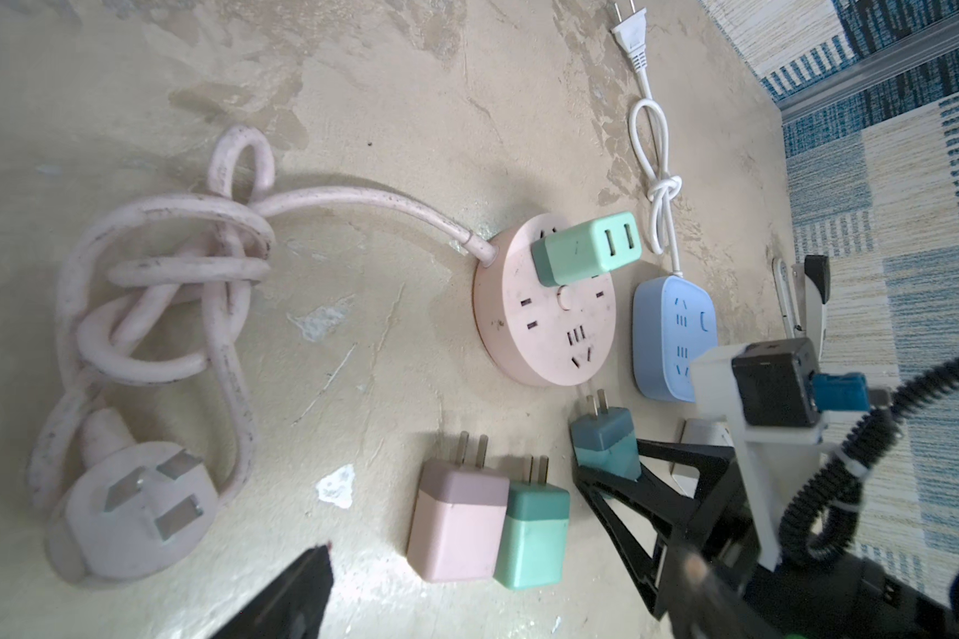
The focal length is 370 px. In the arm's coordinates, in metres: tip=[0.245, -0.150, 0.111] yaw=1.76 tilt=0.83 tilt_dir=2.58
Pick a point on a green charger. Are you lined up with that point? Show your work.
Green charger: pixel (585, 247)
Spot straight below the gripper: (365, 451)
Offset right in the image ≈ 0.084 m
Offset up in the image ≈ 0.092 m
Image right, in the arm's axes = (cos(yaw), sin(yaw)) = (cos(1.76), sin(1.76)) = (-0.188, 0.982)
Image up, in the arm's axes = (-sin(yaw), cos(yaw)) = (-0.982, -0.188)
Move = offset right × image right + offset up × image up = 0.084 × (-0.188, 0.982) + 0.092 × (-0.982, -0.188) = (-0.106, 0.065) m
Goal = tip + move = (0.245, -0.150) + (-0.106, 0.065) = (0.139, -0.085) m
Length of the move = √((-0.106)² + 0.065²) = 0.124 m
Lined up (within 0.02 m)? 0.124 ≥ 0.02, so no
